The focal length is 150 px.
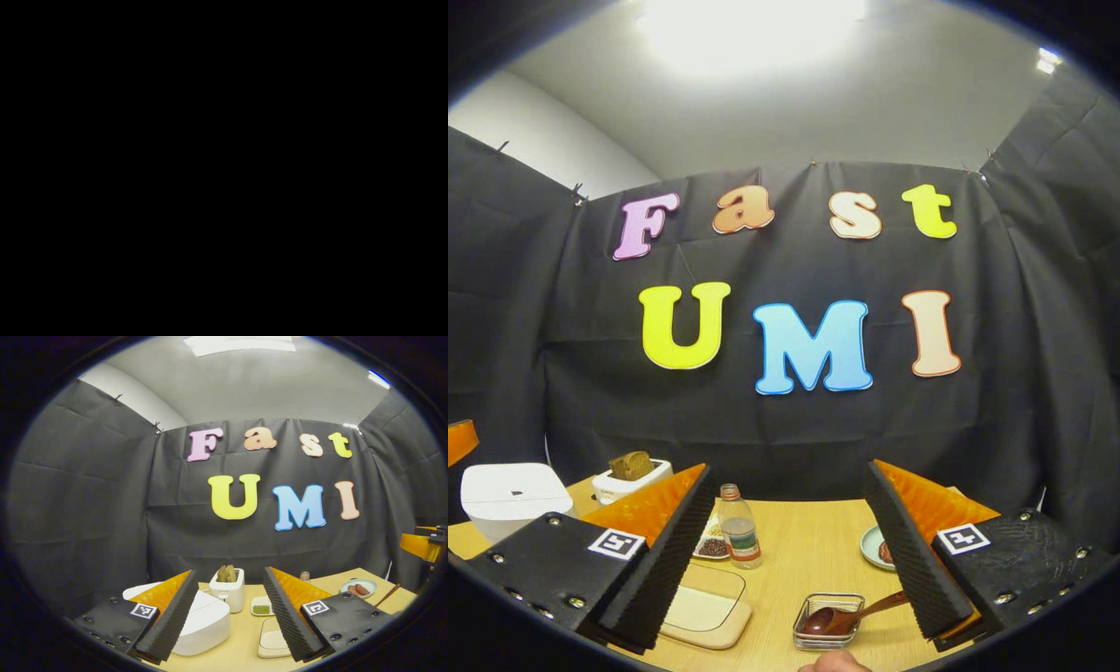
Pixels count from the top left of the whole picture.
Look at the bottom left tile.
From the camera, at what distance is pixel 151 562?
95.6 centimetres

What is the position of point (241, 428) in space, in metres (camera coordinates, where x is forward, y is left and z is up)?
(1.053, -0.136, 0.688)

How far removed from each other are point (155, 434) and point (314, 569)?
184.9cm

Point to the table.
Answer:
(240,634)

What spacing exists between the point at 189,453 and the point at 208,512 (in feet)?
1.83

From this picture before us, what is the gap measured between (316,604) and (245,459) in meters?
1.02

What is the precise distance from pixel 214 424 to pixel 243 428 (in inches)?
11.00

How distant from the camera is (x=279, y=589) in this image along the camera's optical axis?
94mm

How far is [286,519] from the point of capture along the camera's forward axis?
2.786 ft

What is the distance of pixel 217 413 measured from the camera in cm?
251.5

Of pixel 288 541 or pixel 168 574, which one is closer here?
pixel 288 541

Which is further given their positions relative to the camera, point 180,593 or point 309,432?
point 309,432

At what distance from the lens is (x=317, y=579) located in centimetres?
62.3

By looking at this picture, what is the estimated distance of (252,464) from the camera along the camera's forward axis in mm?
960

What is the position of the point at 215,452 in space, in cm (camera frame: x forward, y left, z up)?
(105.7, 7.0, 43.9)

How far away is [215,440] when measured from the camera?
1.08 meters

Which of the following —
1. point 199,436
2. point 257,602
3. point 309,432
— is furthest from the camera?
point 199,436

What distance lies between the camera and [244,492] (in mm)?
934
